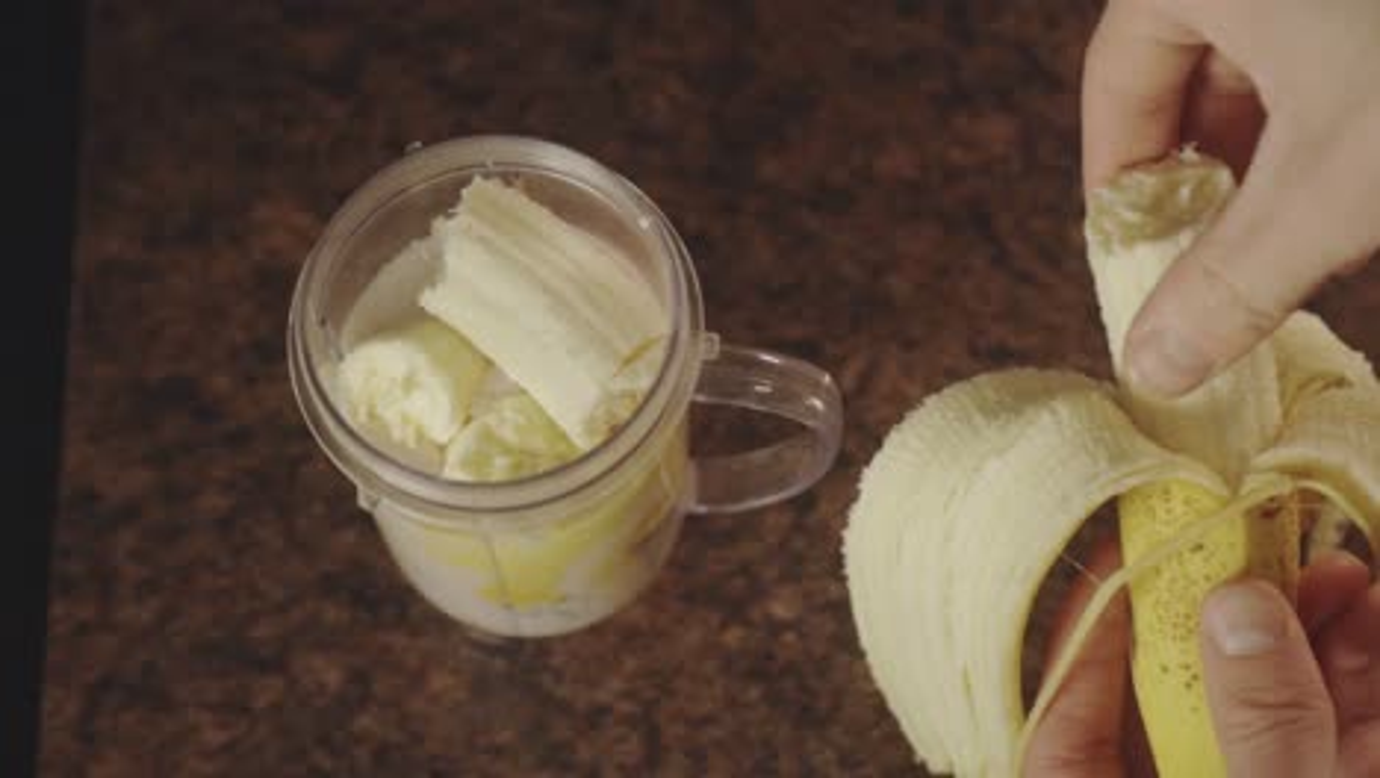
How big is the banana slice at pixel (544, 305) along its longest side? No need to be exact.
6 centimeters.

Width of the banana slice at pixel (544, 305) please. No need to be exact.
4 centimeters.

